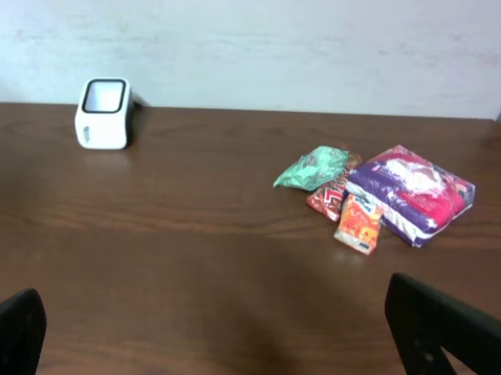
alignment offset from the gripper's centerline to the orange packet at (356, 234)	right 194 millimetres, then down 166 millimetres
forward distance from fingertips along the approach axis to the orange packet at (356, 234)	304 millimetres
